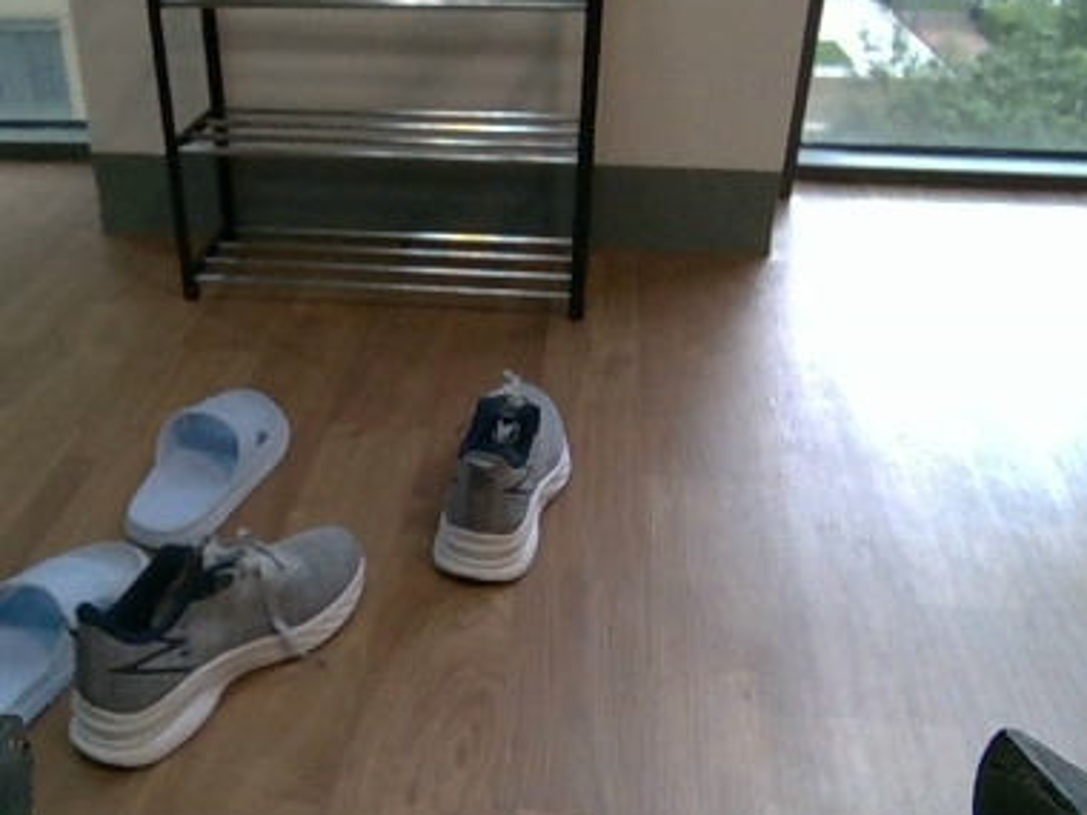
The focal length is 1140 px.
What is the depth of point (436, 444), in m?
1.179
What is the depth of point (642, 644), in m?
0.898
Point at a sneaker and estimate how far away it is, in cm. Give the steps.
Location: (218, 610)
Edge pixels: (72, 717), (337, 526)
Size in the image = sqrt((337 - 72)^2 + (717 - 526)^2) = 327 px
True size ≈ 26.0 cm
Depth = focal length * true size / size in the image = 1140 * 26.0 / 327 = 90.6 cm
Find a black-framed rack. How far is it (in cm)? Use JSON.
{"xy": [464, 261], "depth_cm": 161.4}
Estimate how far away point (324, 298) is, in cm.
150.6
